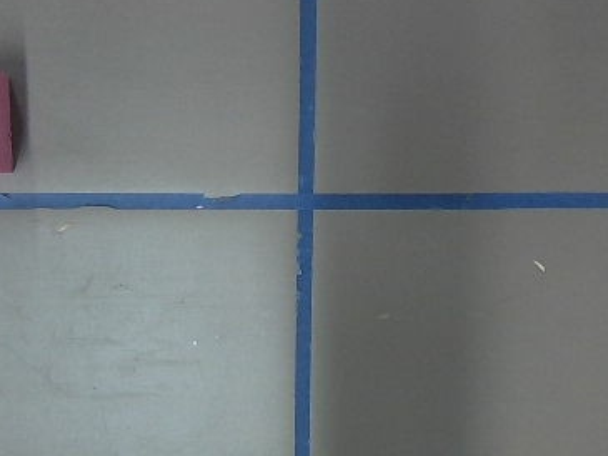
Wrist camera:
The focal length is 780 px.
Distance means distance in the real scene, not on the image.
**How far would I have to move to get from pixel column 299, row 303 to pixel column 25, row 60 in a straight line?**
22 cm

**Estimate how far from the lens pixel column 530, row 318 is.**
50 cm

**Camera-to-pixel column 242, row 75 range?**
48 cm

